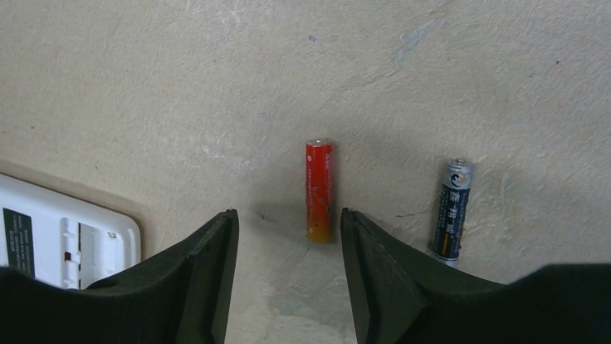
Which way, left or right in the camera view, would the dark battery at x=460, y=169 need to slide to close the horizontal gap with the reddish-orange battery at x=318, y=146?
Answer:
left
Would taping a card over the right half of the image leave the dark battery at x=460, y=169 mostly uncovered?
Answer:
no
